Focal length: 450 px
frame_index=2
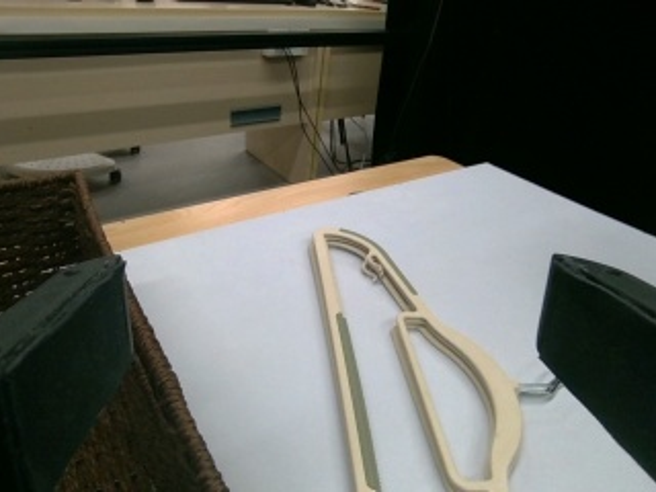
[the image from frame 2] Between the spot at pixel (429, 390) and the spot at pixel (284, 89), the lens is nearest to the spot at pixel (429, 390).
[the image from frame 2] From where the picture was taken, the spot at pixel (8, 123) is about 1.186 meters away.
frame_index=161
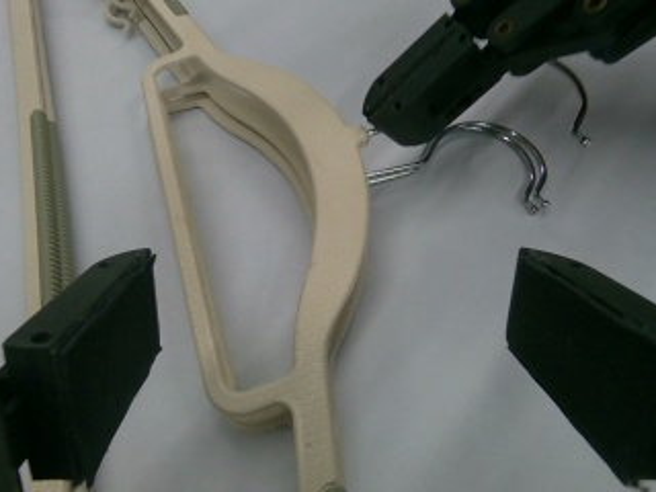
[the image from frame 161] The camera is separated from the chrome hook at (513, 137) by 0.207 meters.
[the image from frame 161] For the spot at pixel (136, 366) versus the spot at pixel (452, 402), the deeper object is the spot at pixel (452, 402).
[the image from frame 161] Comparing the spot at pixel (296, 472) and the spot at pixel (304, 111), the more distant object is the spot at pixel (304, 111).
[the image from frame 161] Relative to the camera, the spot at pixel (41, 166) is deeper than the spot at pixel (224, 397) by 0.040 meters.
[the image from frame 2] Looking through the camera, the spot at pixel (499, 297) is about 0.452 meters away.
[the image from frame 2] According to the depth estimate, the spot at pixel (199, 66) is 1.436 meters from the camera.
